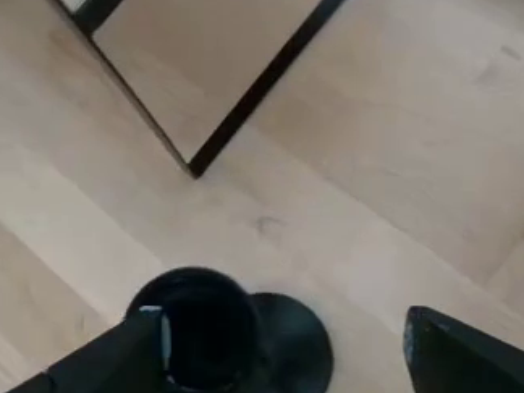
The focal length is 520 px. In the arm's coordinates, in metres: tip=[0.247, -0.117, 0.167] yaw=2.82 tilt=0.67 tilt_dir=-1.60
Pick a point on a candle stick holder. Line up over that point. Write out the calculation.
Candle stick holder: pixel (227, 348)
Going straight down, the gripper lands at: (325, 360)
Offset right in the picture ~ -0.015 m
Offset up in the picture ~ -0.004 m
Picture right, in the arm's axes = (cos(yaw), sin(yaw)) = (cos(2.82), sin(2.82)) = (-0.949, 0.316)
Picture up, in the arm's axes = (-sin(yaw), cos(yaw)) = (-0.316, -0.949)
Move = offset right * picture right + offset up * picture up = -0.015 * (-0.949, 0.316) + (-0.004) * (-0.316, -0.949) = (0.015, -0.001) m
New position = tip + move = (0.247, -0.117) + (0.015, -0.001) = (0.262, -0.118) m
Distance to move = sqrt(0.015**2 + (-0.001)**2) = 0.015 m
Already lined up (within 0.02 m)? 0.015 < 0.02, so yes
